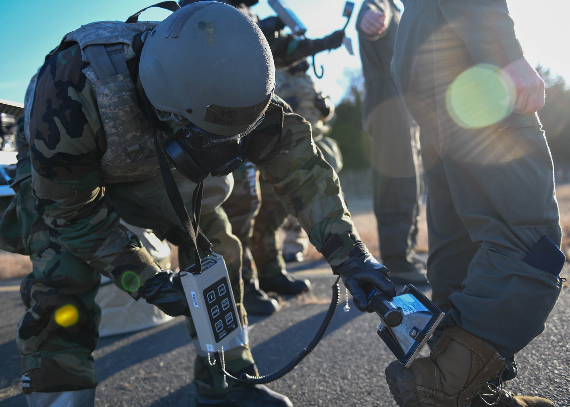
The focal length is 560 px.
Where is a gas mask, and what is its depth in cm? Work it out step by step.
Pixel: (205, 152)
Opposite edges: (169, 155), (241, 147)
Span in pixels = √((241 - 169)² + (155 - 147)²) = 72 px
True span ≈ 18.5 cm
Depth = focal length · true span / span in pixels = 560 · 18.5 / 72 = 143.9 cm
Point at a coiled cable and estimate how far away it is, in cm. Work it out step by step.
Pixel: (299, 354)
Opposite edges: (241, 382), (339, 297)
Span in pixels = √((339 - 241)² + (382 - 297)²) = 130 px
True span ≈ 35.4 cm
Depth = focal length · true span / span in pixels = 560 · 35.4 / 130 = 152.5 cm
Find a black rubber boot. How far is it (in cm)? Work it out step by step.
Pixel: (246, 398)
Opposite edges: (195, 399), (287, 398)
Span in pixels = √((287 - 195)² + (399 - 398)²) = 92 px
True span ≈ 26.9 cm
Depth = focal length · true span / span in pixels = 560 · 26.9 / 92 = 163.7 cm
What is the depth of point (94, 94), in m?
1.392
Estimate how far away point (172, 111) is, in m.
1.374
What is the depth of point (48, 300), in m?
1.471
